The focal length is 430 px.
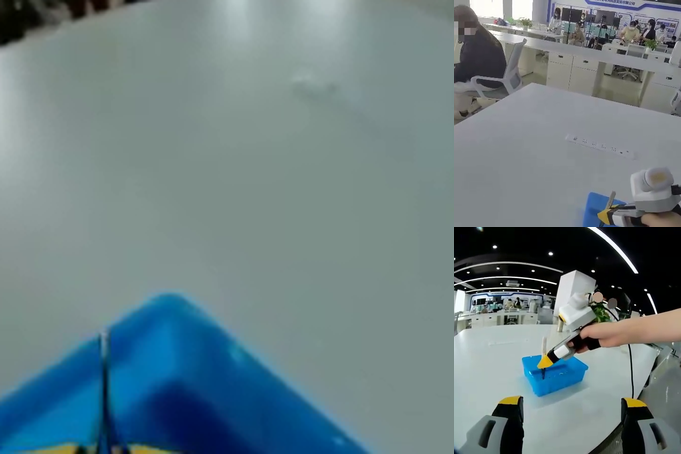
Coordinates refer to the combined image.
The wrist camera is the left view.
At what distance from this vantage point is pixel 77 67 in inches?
19.32

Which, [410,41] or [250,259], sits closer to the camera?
[250,259]

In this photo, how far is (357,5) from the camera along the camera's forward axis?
0.760 metres

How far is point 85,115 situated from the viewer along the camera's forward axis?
15.24 inches

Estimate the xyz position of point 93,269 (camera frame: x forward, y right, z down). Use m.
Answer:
(0.242, -0.078, 0.025)

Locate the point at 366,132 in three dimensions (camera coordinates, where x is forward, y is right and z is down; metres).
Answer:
(0.369, 0.130, -0.083)

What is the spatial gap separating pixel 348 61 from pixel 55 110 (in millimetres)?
357

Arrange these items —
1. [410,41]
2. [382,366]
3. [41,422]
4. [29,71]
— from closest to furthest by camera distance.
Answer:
[41,422] → [382,366] → [29,71] → [410,41]

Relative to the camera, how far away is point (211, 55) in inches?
19.85

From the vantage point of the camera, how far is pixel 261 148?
342 mm

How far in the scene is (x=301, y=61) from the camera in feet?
1.615

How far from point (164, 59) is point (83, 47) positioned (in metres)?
0.153

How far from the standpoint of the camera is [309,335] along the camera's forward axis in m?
0.214

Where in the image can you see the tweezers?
(104, 402)

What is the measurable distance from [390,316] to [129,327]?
0.484 feet

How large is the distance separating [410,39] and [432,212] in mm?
450

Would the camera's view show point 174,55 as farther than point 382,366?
Yes

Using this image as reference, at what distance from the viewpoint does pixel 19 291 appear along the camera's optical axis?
0.741ft
